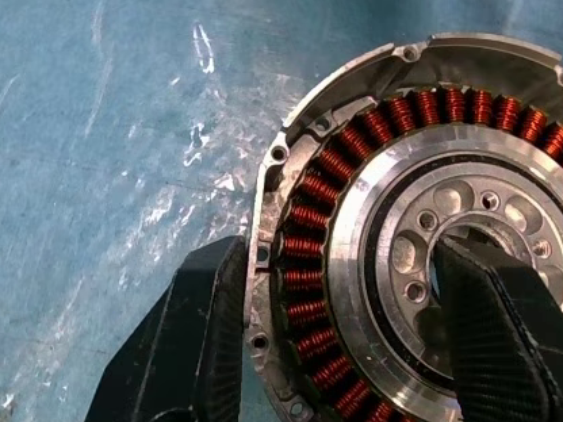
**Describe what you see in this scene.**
A round metal motor part with a ring of copper coils lies on a scuffed blue surface. Two black gripper fingers reach in from the bottom of the view, one outside the metal rim and one over the center of the part.

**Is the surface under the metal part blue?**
Yes, the surface is blue.

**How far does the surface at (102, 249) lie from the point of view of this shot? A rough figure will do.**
11cm

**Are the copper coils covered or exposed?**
Exposed

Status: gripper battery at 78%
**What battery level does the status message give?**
The gripper battery is at 78%.

